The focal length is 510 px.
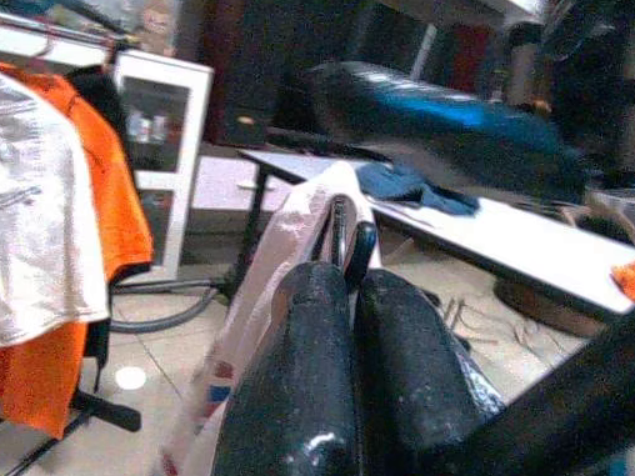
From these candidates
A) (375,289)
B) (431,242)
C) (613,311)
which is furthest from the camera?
(431,242)

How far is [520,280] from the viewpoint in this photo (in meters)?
0.77

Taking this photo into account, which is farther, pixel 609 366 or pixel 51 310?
pixel 51 310

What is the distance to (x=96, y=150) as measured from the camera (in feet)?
2.74

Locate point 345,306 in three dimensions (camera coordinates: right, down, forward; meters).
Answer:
(0.004, 0.011, 0.079)

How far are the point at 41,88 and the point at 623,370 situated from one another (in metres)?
0.98

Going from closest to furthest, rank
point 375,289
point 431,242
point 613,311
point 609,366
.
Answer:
1. point 609,366
2. point 375,289
3. point 613,311
4. point 431,242

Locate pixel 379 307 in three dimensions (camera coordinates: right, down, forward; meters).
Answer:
(0.010, 0.011, 0.078)

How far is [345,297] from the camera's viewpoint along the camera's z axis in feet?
0.27

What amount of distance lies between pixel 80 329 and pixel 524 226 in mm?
912

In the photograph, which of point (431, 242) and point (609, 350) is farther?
point (431, 242)

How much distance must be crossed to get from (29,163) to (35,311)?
0.782ft

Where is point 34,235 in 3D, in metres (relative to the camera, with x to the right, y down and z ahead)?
(-0.450, -0.004, 0.787)

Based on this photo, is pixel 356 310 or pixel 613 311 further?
pixel 613 311

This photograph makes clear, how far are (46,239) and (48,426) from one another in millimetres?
389

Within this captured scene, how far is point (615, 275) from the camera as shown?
0.86 meters

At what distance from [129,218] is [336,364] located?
2.903 ft

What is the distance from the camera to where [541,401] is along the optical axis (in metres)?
0.07

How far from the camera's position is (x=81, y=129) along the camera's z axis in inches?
32.80

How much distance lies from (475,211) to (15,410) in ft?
3.25

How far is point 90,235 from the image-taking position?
823 mm

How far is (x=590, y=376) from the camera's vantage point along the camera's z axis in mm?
64

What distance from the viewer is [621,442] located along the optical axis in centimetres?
6.3
